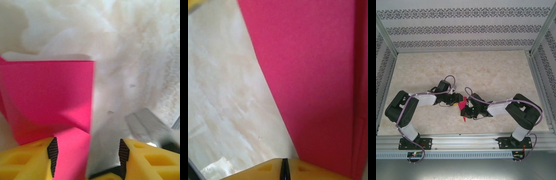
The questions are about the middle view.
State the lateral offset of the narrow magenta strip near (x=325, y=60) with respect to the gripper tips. right 0.011 metres
